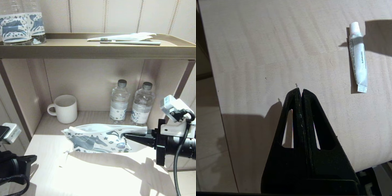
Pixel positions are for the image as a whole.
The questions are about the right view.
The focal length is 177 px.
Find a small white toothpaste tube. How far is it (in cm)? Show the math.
Pixel: (358, 58)
Edges: (353, 22), (363, 93)
Span in pixels = √((363 − 353)² + (93 − 22)²) = 72 px
Real span ≈ 7.6 cm
Distance = focal length × real span ÷ span in pixels = 177 × 7.6 ÷ 72 = 18.7 cm
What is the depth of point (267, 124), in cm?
16.3
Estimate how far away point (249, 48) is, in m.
0.17
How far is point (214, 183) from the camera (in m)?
0.89
